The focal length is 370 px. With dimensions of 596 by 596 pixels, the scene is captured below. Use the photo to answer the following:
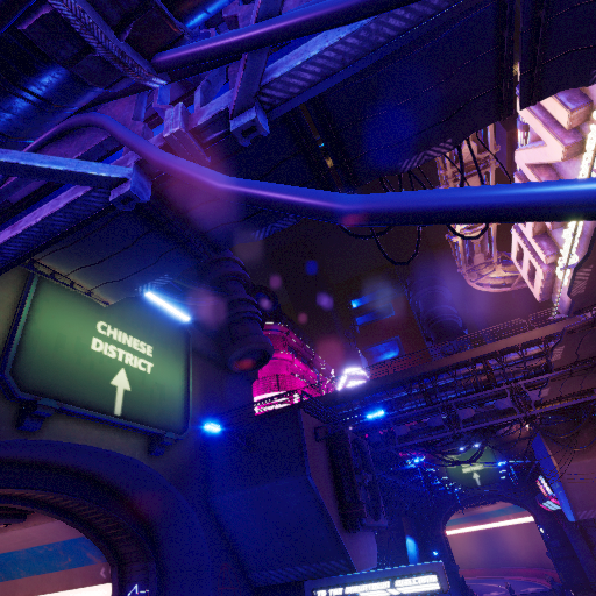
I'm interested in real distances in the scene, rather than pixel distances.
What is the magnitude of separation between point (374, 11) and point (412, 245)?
8288cm

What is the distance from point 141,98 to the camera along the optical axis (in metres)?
3.76

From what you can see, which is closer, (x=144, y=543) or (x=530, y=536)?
(x=144, y=543)

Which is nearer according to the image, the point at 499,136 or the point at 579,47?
the point at 579,47

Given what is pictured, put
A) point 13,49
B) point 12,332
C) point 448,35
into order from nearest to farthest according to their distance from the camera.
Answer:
point 13,49 < point 448,35 < point 12,332

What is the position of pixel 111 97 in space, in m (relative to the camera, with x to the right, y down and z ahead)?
(-1.67, -1.78, 3.31)

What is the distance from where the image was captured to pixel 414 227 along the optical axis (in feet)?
262

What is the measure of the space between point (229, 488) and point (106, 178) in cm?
1602

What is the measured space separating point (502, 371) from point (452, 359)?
155 inches

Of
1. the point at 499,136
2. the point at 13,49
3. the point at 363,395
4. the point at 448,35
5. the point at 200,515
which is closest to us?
the point at 13,49

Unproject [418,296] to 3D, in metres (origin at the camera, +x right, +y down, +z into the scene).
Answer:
(22.78, -0.25, 71.16)

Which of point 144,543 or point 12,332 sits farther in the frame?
point 144,543

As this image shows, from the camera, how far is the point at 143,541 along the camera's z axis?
611 inches

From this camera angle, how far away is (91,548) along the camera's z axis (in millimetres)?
16983

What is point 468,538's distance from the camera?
78.5m

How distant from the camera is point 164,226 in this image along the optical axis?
32.3 ft

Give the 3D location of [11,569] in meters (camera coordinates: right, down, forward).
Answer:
(-14.13, 13.39, 17.87)

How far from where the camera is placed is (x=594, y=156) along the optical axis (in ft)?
38.1

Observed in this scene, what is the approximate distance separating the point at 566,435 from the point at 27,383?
1219 inches

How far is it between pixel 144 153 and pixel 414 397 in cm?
3134

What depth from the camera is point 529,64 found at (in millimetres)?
7866

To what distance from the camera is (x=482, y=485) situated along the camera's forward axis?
54395 mm

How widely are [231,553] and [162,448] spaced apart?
620 centimetres
